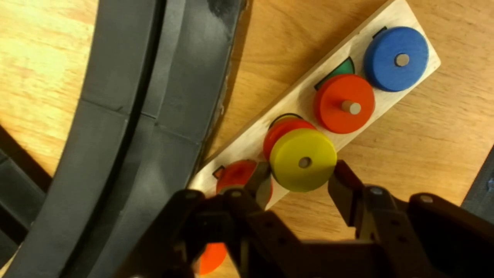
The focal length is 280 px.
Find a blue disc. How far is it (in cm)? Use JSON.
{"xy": [400, 41], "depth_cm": 16.5}
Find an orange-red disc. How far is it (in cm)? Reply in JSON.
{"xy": [347, 87], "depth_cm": 16.6}
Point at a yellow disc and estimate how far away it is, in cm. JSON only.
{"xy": [302, 158], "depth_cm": 15.4}
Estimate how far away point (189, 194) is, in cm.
12.1
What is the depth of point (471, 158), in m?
0.222
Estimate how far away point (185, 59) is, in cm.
16.2
